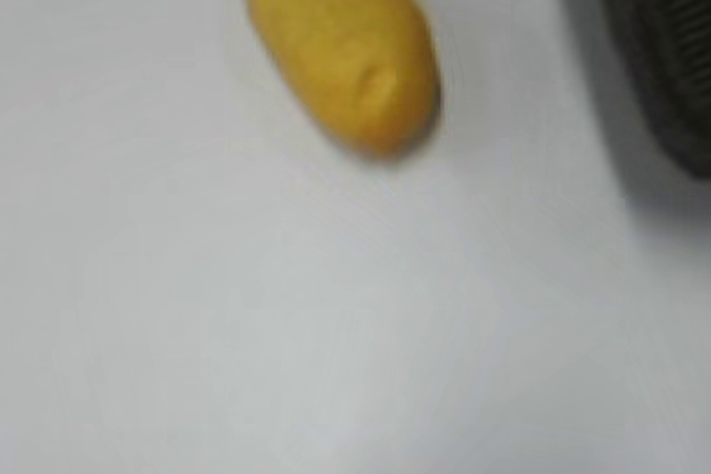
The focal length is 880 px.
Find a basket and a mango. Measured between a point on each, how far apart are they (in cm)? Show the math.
Basket: pixel (710, 90), depth ≈ 30.3 cm
Mango: pixel (344, 54), depth ≈ 33.4 cm
Offset across the image ≈ 12.5 cm
Depth offset = 33.4 - 30.3 = 3.1 cm
Total distance = √(offset across the image² + depth offset²) = √(12.5² + 3.1²) = 12.9 cm
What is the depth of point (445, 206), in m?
0.365
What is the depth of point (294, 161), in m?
0.377
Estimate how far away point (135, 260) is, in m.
0.383
